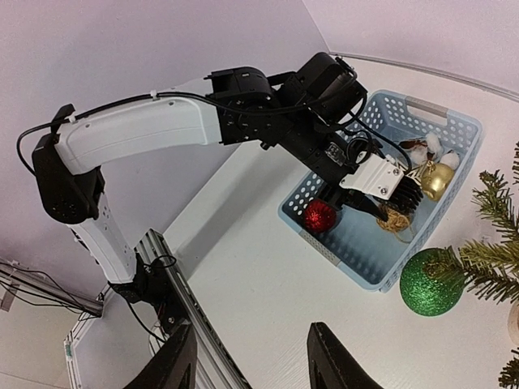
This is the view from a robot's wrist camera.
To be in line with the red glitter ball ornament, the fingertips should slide 109mm to the right.
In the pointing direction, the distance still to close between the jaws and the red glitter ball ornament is 310mm.
